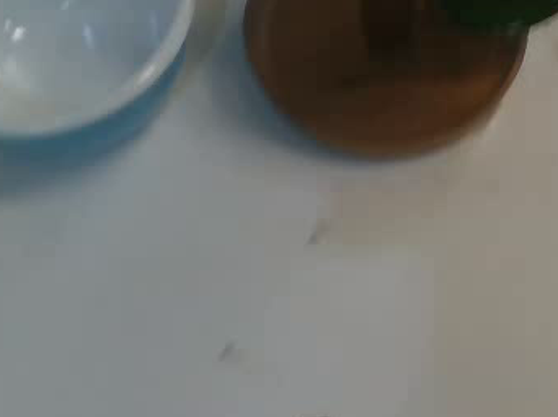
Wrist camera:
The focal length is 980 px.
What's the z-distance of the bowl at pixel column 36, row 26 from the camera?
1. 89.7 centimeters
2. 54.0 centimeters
2. 54.0 centimeters
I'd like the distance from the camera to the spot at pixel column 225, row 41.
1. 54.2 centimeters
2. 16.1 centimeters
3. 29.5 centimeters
1. 54.2 centimeters
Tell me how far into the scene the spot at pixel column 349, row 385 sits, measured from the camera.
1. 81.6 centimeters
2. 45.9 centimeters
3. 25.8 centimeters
2. 45.9 centimeters
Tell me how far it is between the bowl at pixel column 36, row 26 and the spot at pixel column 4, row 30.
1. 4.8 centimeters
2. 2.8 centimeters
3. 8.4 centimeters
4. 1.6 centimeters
4. 1.6 centimeters
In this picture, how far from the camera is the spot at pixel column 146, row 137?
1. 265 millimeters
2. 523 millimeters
2. 523 millimeters
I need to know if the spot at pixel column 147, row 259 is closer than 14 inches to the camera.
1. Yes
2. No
2. No
